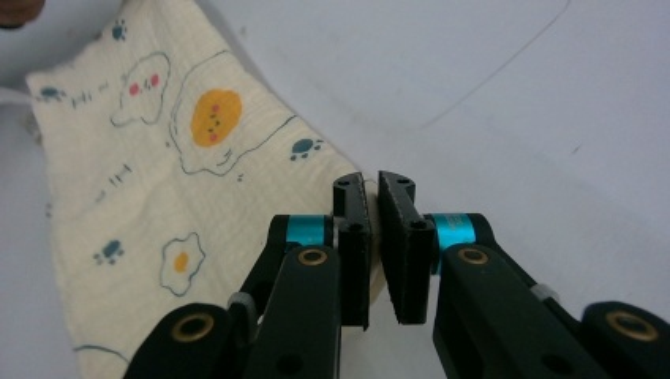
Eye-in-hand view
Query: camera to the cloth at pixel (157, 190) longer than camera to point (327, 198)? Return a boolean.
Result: True
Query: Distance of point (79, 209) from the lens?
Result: The camera is 18.1 cm from point (79, 209).
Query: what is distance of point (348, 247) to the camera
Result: Somewhere near 7.5 cm.
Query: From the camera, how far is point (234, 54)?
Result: Approximately 22.0 cm.
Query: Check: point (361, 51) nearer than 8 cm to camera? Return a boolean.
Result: False
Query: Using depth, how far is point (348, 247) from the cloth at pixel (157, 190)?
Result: 14.0 cm or so.
